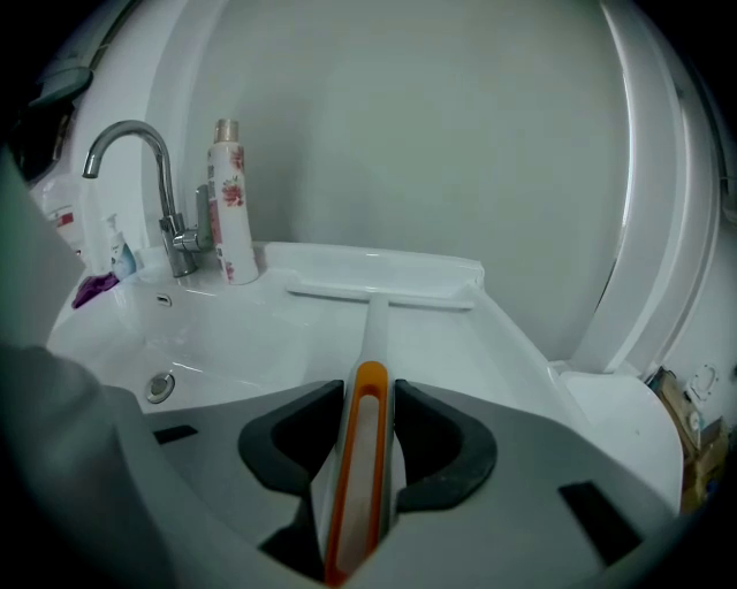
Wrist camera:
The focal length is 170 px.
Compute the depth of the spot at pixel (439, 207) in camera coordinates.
Approximately 324 millimetres.

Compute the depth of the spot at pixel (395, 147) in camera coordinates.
Approximately 282 millimetres.

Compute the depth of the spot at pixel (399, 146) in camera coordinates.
Approximately 281 millimetres.

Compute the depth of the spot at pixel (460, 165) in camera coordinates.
Approximately 283 millimetres.

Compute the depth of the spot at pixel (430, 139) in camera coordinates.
Approximately 269 millimetres.

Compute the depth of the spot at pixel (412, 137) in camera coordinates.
Approximately 270 millimetres.

